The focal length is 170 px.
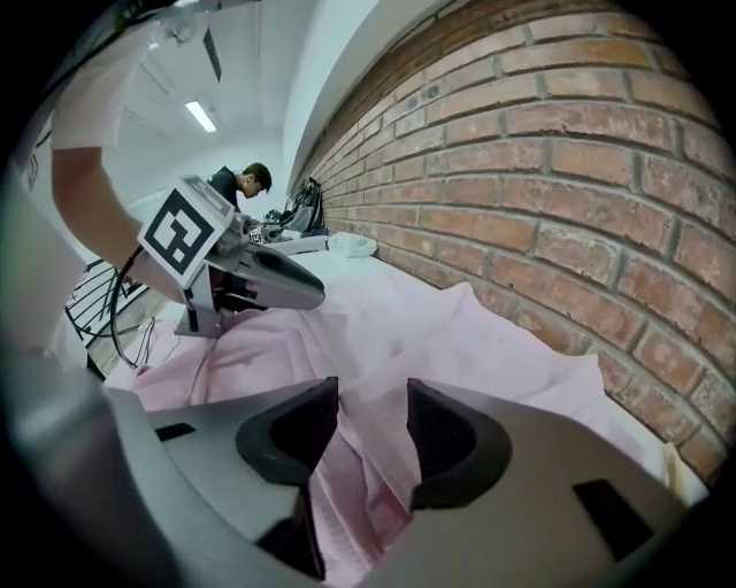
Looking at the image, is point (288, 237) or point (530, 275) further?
point (288, 237)

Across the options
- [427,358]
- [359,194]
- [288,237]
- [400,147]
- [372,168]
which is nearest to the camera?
[427,358]

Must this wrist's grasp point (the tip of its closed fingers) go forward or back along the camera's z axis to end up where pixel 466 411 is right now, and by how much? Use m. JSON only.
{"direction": "back", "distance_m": 0.050}

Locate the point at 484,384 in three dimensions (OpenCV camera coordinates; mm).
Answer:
(119, 93, 151)

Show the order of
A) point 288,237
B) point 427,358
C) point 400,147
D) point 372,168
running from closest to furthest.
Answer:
point 427,358, point 400,147, point 372,168, point 288,237

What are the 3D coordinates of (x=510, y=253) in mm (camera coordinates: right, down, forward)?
(211, -64, 220)

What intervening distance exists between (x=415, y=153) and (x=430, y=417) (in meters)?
0.470

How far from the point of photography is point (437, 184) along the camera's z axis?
307mm

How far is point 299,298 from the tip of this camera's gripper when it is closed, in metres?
0.110

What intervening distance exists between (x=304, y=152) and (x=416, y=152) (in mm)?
1315

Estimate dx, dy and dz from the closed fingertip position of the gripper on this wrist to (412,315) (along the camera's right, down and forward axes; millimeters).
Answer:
(71, -21, 158)

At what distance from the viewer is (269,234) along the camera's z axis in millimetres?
926

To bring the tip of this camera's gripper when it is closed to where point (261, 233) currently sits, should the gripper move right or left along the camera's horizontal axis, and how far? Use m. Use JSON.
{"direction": "left", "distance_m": 0.636}

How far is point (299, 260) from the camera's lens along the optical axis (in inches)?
21.87

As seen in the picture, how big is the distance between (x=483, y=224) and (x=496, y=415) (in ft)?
0.957

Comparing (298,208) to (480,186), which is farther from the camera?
(298,208)

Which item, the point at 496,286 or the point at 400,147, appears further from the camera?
the point at 400,147

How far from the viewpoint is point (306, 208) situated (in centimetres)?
107.6

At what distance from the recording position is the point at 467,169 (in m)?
0.241

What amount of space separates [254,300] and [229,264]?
44 millimetres

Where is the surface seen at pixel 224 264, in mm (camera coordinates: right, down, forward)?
(-126, -26, 124)

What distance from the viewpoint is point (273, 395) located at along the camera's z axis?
0.219 ft

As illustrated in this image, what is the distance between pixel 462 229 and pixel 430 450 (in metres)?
0.326

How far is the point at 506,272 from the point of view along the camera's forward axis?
23.2cm

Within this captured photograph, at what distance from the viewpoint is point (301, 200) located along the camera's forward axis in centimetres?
110.1

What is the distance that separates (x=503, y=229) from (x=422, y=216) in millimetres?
187

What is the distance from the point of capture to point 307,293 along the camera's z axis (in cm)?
18.1
